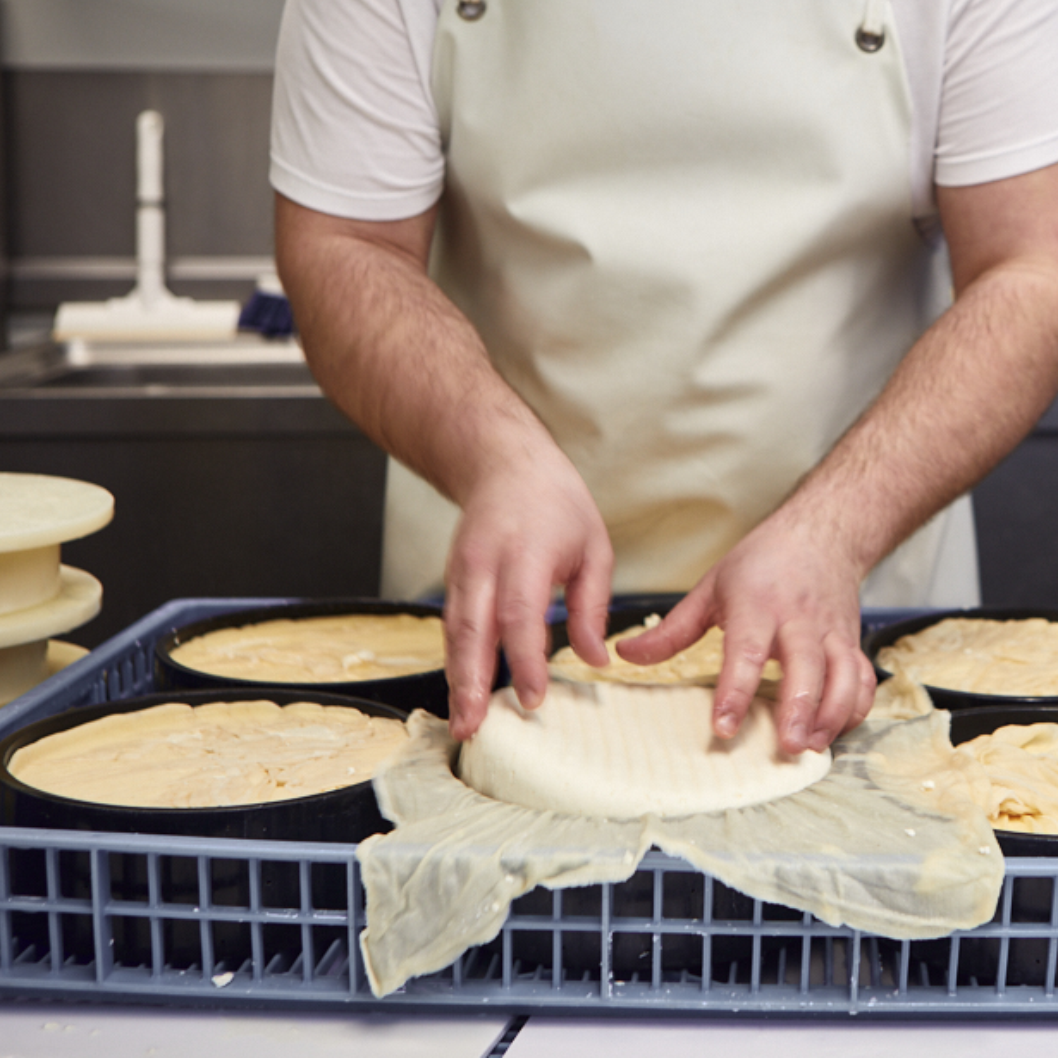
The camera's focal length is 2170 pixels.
Q: Check which of the spot at pixel x=475, y=408 and the black round mold at x=181, y=869 is farther from the camera. Tell me briefly.
A: The spot at pixel x=475, y=408 is the more distant one.
Q: I'm wondering how far the pale cheese round at x=210, y=756 is from the spot at pixel x=771, y=568. Tell me briefly.
A: approx 11.2 inches
Q: How far does the camera sit from the pale cheese round at x=210, y=756? Tell me briefly.
A: Depth: 41.1 inches.
Q: Which one is more distant from the lens: the spot at pixel x=682, y=62 or the spot at pixel x=771, y=568? Tell me briefly.
A: That's the spot at pixel x=682, y=62.
Q: Work out how far the spot at pixel x=725, y=245 is from the camera's viewpoint. Tell me briefly.
A: That's 53.5 inches.
